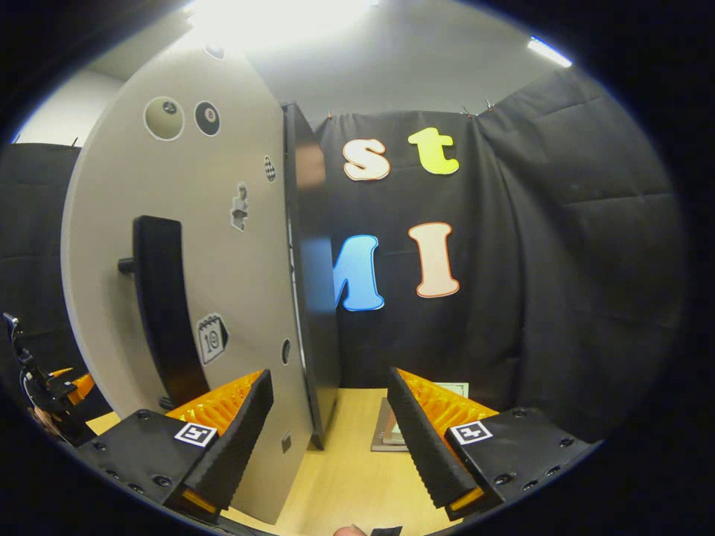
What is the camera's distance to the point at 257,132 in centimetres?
26.2

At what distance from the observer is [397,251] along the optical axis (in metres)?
0.81

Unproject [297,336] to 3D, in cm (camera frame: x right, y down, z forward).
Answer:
(-9.8, 12.9, 36.9)

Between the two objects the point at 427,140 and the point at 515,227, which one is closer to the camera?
the point at 515,227

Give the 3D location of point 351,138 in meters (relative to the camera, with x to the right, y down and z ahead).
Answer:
(-0.007, -0.626, 0.874)

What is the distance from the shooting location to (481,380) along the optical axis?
710 millimetres

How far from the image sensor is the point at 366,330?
0.79m

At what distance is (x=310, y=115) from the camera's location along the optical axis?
0.95 m

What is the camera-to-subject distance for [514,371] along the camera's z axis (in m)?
0.64

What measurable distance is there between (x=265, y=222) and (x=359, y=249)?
21.26 inches

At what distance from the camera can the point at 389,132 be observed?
863 millimetres

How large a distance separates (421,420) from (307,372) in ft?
1.13

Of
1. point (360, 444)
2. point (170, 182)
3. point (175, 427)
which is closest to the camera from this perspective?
point (175, 427)

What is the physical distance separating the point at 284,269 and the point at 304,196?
159mm

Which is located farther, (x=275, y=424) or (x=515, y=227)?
(x=515, y=227)

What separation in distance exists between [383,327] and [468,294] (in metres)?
0.33

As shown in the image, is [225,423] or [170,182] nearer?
[225,423]

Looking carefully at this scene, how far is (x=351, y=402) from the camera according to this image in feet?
2.17

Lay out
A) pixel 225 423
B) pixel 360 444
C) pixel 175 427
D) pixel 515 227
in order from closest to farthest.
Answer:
pixel 175 427
pixel 225 423
pixel 360 444
pixel 515 227

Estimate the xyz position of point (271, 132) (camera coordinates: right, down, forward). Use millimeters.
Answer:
(-132, -256, 310)

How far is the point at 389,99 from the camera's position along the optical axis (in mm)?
908

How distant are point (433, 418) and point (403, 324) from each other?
72.4 cm

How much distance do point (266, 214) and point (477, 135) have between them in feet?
3.33
